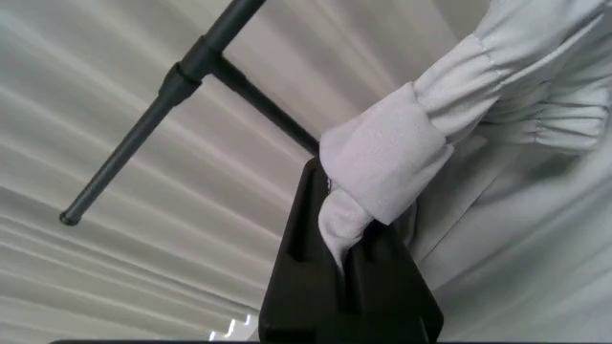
How far is the spot at pixel x=262, y=123 from me, looking through this camera? [millimeters]
~1097 mm.

How far away from the viewer does the spot at pixel x=165, y=143 sit? [millimeters]
~1070 mm.

How far off is the spot at pixel x=180, y=51 from the spot at pixel x=192, y=152? [millimeters]
~371 mm.

Depth-wise, which is further back, the spot at pixel x=180, y=51 or the spot at pixel x=192, y=152?
The spot at pixel x=192, y=152.

So how far is the spot at pixel x=199, y=190 from the spot at pixel x=262, y=123? [millimeters]
~384 mm.

Estimate the distance that separates the spot at pixel x=236, y=223 and the spot at pixel x=165, y=143. [millimeters]
~475 mm.

Checking: how far is the spot at pixel x=199, y=190 from my camera right now? [millimeters]
~1224 mm.

is the camera less than 3000 mm away from the spot at pixel x=135, y=248
Yes.

